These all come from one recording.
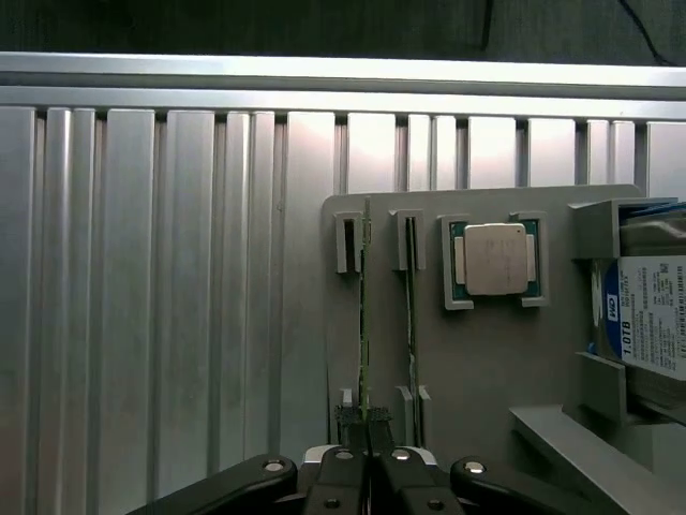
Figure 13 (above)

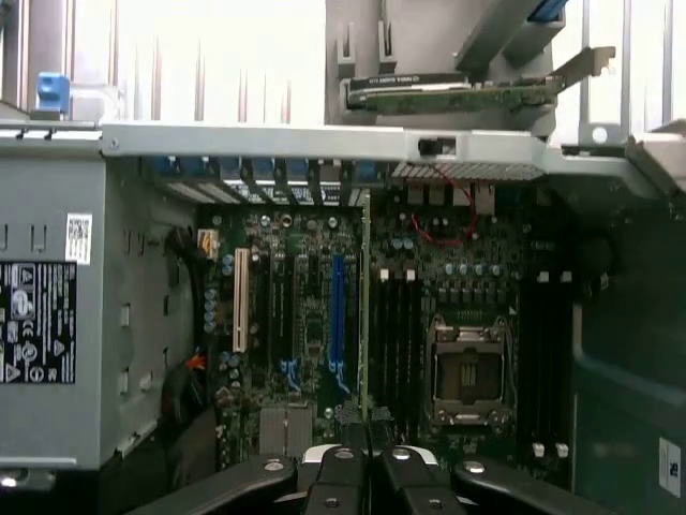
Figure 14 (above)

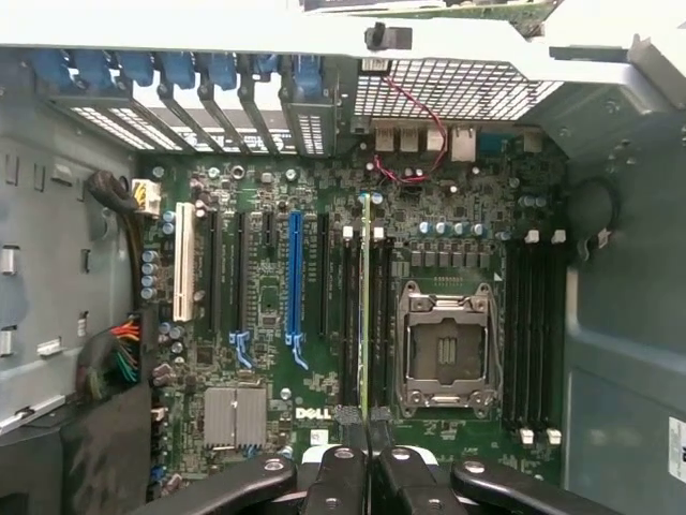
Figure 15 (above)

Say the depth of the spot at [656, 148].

Around 22.9 cm

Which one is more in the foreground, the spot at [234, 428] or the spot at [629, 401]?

The spot at [629, 401]

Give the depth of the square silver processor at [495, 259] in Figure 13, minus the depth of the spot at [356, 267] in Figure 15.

-6.1 cm

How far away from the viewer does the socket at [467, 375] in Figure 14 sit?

Around 36.5 cm

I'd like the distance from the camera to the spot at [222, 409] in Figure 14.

Around 36.3 cm

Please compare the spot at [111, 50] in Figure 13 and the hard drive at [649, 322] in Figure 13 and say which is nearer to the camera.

The hard drive at [649, 322] in Figure 13

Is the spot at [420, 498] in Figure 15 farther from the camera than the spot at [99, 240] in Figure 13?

No

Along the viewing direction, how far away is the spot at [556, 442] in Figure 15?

Around 30.4 cm

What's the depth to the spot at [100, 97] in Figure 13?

Around 27.7 cm

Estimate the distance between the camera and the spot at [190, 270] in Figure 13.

Around 27.5 cm

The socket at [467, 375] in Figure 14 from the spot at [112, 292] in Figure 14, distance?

Around 28.2 cm

